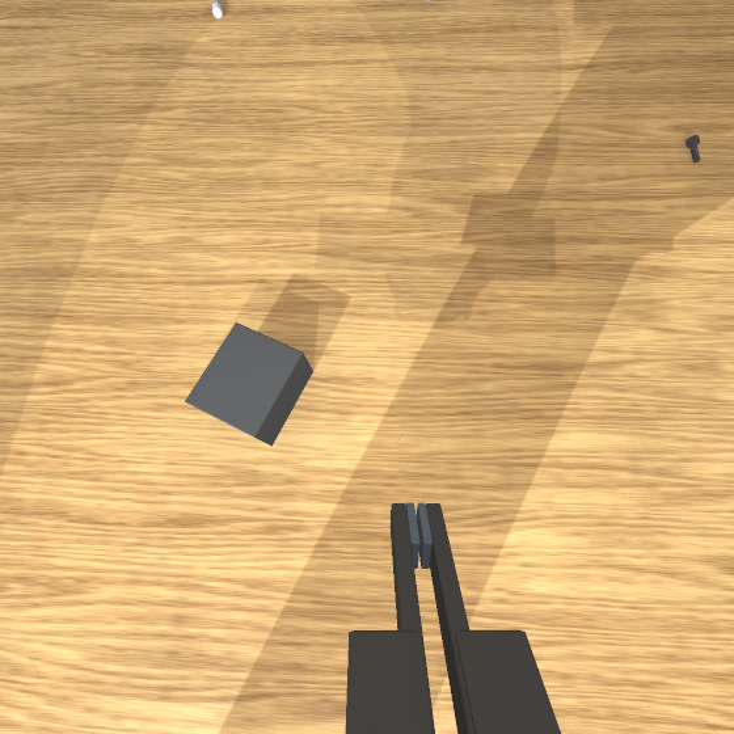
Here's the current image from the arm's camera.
the bolt seen at 694,147 depth value (mm):
268
depth of the block seen at 252,383 (mm):
194
far object the point at 543,79 vs the point at 127,273:
point at 543,79
nearest pick (the point at 50,71, the point at 201,203):
point at 201,203
range to the point at 646,316 (mm):
233
